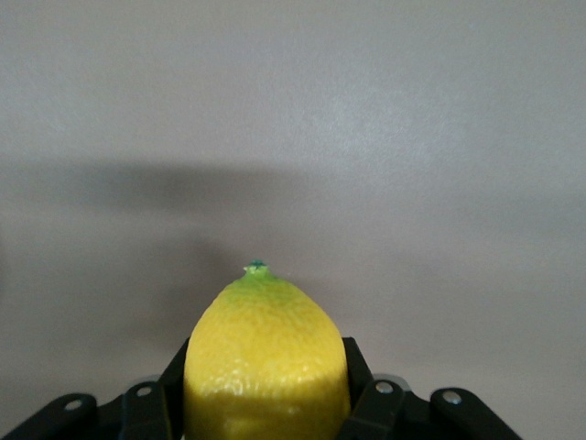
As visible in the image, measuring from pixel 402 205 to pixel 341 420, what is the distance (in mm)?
165

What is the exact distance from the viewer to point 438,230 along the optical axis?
0.249 meters

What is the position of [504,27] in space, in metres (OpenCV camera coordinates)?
(0.135, -0.125, 0.227)

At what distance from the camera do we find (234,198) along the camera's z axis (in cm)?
24.0

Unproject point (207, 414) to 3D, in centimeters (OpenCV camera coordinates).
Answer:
(-2.6, 5.6, 10.3)

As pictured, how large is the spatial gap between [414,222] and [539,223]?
0.301ft

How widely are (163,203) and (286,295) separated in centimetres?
14.4

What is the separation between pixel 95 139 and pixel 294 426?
215mm

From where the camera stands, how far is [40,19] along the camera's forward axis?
217mm

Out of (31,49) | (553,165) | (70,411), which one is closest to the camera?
(70,411)

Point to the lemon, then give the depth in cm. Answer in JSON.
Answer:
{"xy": [265, 362], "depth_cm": 10.5}

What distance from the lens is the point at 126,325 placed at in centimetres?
25.3

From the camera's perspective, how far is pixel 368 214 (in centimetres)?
24.6

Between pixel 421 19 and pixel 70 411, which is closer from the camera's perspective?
pixel 70 411

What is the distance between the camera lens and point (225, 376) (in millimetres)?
104

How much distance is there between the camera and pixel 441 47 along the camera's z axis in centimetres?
22.8

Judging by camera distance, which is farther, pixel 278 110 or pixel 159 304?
pixel 159 304

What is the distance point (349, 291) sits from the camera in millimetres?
255
